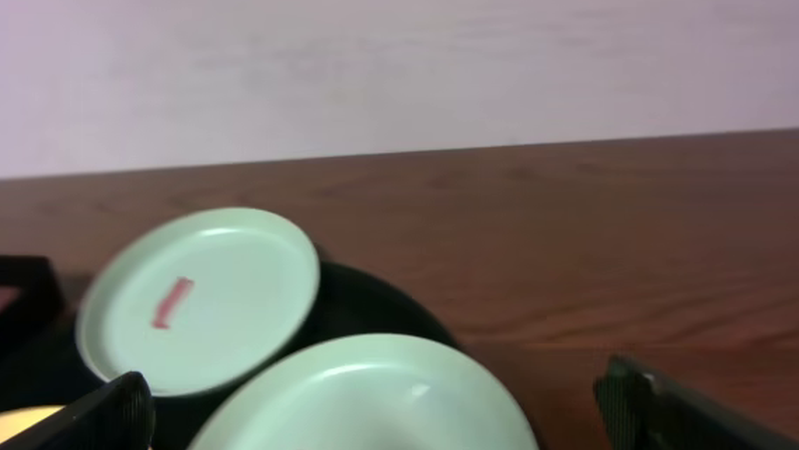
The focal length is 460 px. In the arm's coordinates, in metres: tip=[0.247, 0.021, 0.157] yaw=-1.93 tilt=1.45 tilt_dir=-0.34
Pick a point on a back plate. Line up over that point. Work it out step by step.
Back plate: at (201, 300)
Where the gripper would land: below the picture
Offset right in the picture ≈ -0.150 m
Offset up in the picture ≈ 0.221 m
Picture right, in the arm's axes = (cos(yaw), sin(yaw)) = (cos(-1.93), sin(-1.93)) = (-0.352, -0.936)
Picture up, in the arm's axes = (-sin(yaw), cos(yaw)) = (0.936, -0.352)
Move = offset right · picture right + offset up · picture up = -0.150 · (-0.352, -0.936) + 0.221 · (0.936, -0.352) = (0.260, 0.063) m
Goal = tip + move = (0.247, 0.021) + (0.260, 0.063) = (0.507, 0.084) m
Distance to move = √(0.260² + 0.063²) = 0.268 m
Already lined up (within 0.02 m)? 0.268 ≥ 0.02, so no
